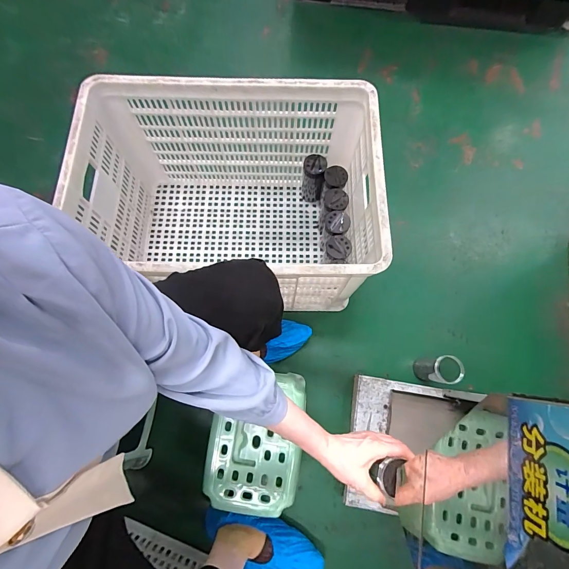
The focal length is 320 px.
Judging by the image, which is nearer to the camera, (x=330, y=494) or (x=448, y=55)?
(x=330, y=494)

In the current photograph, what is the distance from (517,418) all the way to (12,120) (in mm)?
1457

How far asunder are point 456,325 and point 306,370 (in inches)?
16.79

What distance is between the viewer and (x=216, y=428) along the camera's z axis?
0.650 meters

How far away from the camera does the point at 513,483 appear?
23.7 centimetres

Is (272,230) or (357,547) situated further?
(272,230)

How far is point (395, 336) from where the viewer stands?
874 mm

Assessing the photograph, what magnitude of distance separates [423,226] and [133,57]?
1.079 metres

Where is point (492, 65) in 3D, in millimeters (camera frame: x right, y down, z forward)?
(682, -719, 1045)

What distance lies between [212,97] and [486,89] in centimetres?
93.2

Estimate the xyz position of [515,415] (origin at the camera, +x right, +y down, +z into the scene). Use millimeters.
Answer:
(180, 102, 247)

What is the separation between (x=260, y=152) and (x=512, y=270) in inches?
30.36

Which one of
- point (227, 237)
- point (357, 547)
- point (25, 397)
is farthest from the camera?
point (227, 237)

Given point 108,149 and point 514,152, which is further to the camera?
point 514,152

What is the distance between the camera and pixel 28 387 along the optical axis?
0.762ft

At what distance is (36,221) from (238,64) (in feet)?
3.691

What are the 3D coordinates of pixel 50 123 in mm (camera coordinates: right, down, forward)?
(-784, -540, 1065)

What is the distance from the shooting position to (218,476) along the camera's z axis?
0.632 meters

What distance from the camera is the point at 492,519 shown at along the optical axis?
0.611m

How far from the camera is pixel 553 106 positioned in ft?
3.323

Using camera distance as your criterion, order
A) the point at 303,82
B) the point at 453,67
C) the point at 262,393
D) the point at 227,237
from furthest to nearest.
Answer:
the point at 453,67
the point at 227,237
the point at 303,82
the point at 262,393

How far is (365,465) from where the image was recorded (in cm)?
47.9

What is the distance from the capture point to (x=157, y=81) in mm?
628
